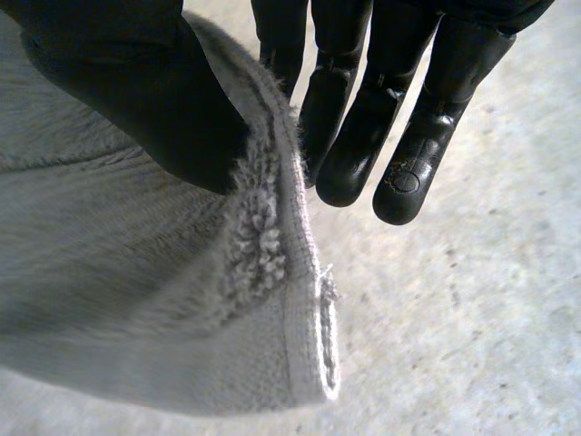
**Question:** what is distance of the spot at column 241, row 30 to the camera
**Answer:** Its depth is about 23 in.

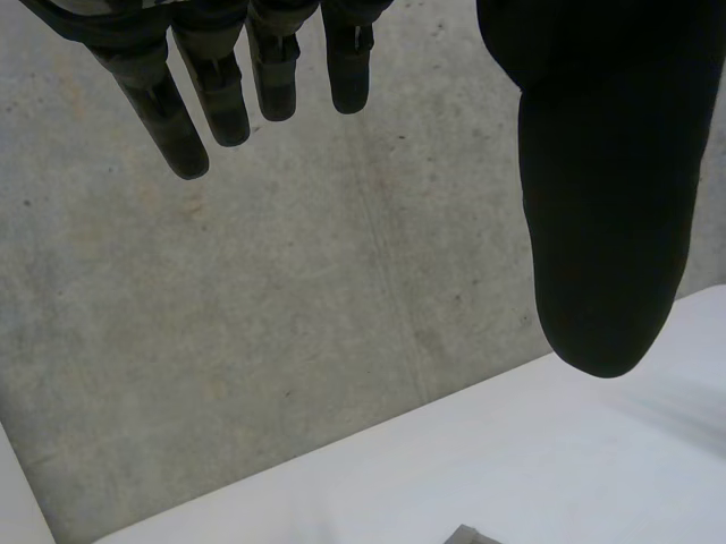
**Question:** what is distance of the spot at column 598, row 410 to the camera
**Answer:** Its depth is about 23 in.

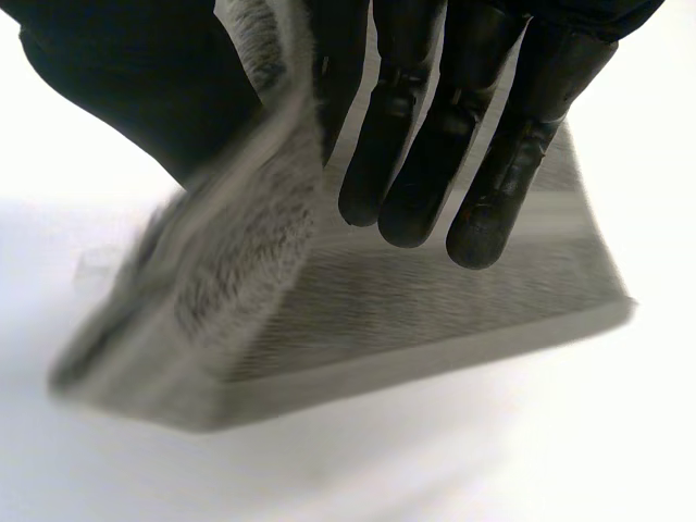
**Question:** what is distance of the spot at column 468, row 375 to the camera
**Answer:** Its depth is about 10 in.

